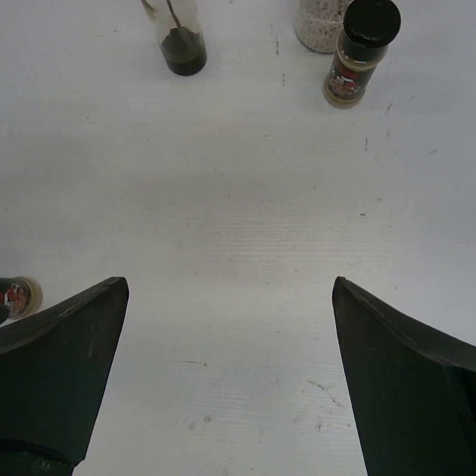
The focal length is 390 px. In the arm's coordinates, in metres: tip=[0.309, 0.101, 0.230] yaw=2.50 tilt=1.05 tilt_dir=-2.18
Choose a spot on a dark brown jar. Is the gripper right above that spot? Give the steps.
Dark brown jar: pixel (356, 55)
Spot straight below the gripper: (251, 298)
Offset right in the image ≈ 0.084 m
Offset up in the image ≈ 0.182 m
Image right, in the arm's axes = (cos(yaw), sin(yaw)) = (cos(2.50), sin(2.50)) = (-0.801, 0.598)
Image up, in the arm's axes = (-sin(yaw), cos(yaw)) = (-0.598, -0.801)
Move = offset right * image right + offset up * image up = 0.084 * (-0.801, 0.598) + 0.182 * (-0.598, -0.801) = (-0.176, -0.096) m
Target = tip + move = (0.309, 0.101) + (-0.176, -0.096) = (0.133, 0.005) m
Distance to move = sqrt((-0.176)^2 + (-0.096)^2) = 0.200 m
Lined up (within 0.02 m)? 0.200 >= 0.02, so no
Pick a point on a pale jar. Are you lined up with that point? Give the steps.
Pale jar: pixel (316, 22)
Spot straight below the gripper: (251, 298)
Offset right in the image ≈ 0.061 m
Offset up in the image ≈ 0.248 m
Image right, in the arm's axes = (cos(yaw), sin(yaw)) = (cos(2.50), sin(2.50)) = (-0.801, 0.598)
Image up, in the arm's axes = (-sin(yaw), cos(yaw)) = (-0.598, -0.801)
Move = offset right * image right + offset up * image up = 0.061 * (-0.801, 0.598) + 0.248 * (-0.598, -0.801) = (-0.197, -0.162) m
Target = tip + move = (0.309, 0.101) + (-0.197, -0.162) = (0.112, -0.061) m
Distance to move = sqrt((-0.197)^2 + (-0.162)^2) = 0.255 m
Lined up (within 0.02 m)? 0.255 >= 0.02, so no
